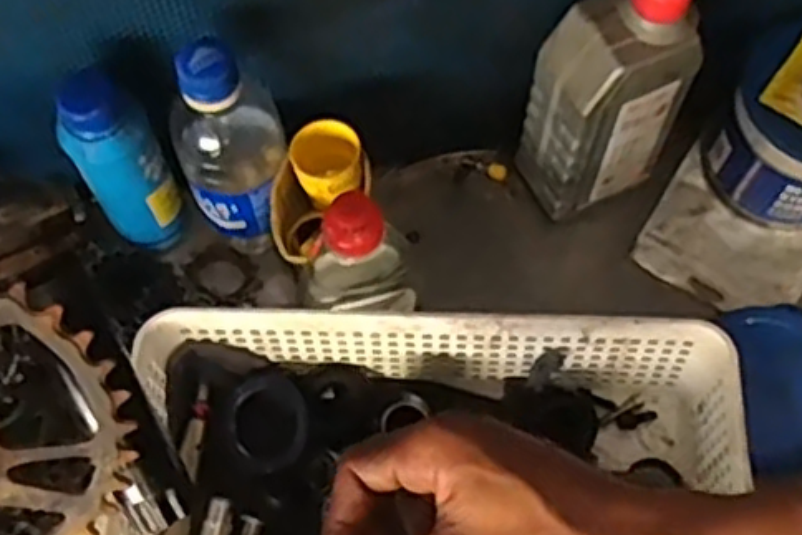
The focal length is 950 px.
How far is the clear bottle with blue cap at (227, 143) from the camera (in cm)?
55.3
